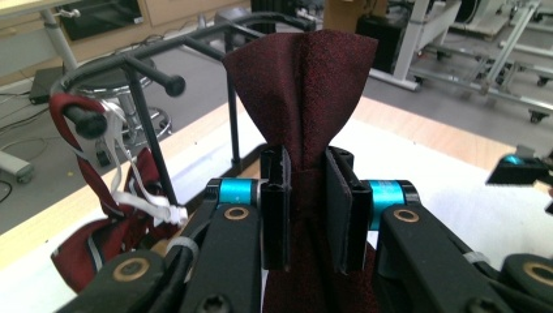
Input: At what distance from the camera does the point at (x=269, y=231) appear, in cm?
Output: 7.8 cm, roughly.
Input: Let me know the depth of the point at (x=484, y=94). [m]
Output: Roughly 1.628 m from the viewpoint.
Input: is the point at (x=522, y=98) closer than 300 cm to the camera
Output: yes
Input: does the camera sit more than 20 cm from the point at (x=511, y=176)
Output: yes
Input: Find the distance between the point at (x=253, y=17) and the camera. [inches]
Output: It's roughly 9.6 in from the lens.
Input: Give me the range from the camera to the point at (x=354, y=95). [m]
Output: About 0.093 m from the camera.
